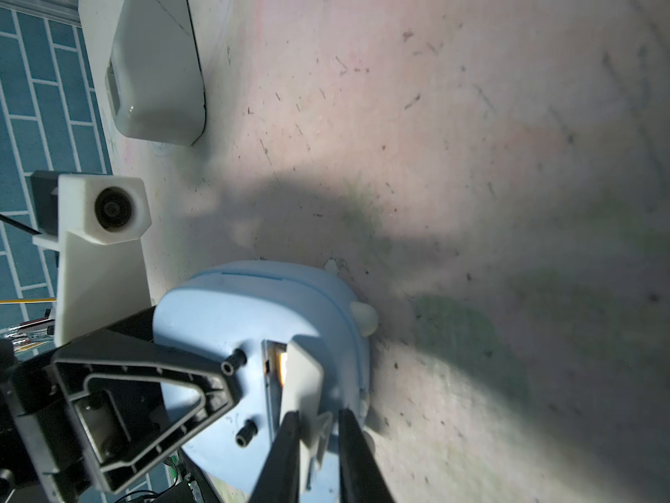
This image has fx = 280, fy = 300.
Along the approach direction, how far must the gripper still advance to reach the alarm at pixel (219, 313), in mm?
27 mm

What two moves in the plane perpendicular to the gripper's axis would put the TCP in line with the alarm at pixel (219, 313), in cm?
left: 3.7 cm / up: 2.1 cm

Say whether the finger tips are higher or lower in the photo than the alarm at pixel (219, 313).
lower

